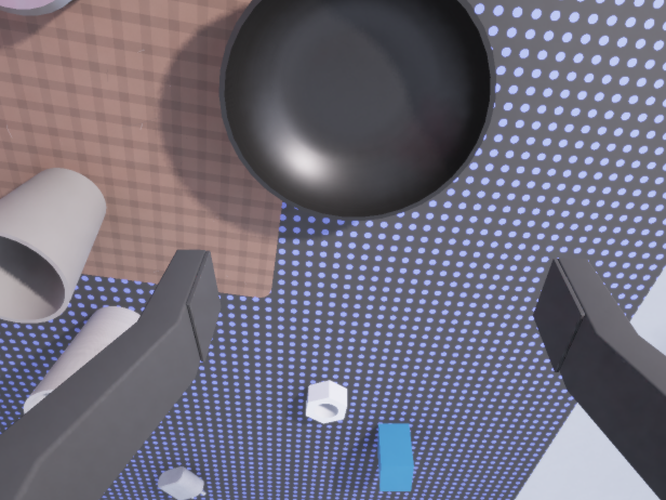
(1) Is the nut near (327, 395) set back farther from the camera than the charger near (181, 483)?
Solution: No.
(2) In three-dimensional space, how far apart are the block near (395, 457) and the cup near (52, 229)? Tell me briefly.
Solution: 39cm or so.
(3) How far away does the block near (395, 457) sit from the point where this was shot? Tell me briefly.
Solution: Estimated at 51cm.
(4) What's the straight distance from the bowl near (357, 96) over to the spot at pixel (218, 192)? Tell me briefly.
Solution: Around 12cm, point to point.
